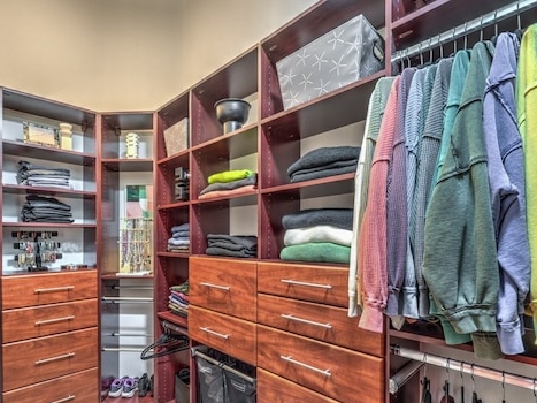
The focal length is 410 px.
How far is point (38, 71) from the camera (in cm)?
280.7
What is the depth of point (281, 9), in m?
2.30
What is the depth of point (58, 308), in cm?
256.2
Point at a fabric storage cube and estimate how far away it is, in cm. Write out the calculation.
Location: (330, 62)
Endpoints: (281, 89), (380, 35)
Size in pixels = √((380 - 281)² + (89 - 35)²) = 113 px
Real size ≈ 46.7 cm
Distance from the camera = focal length · real size / size in pixels = 410 · 46.7 / 113 = 169.4 cm
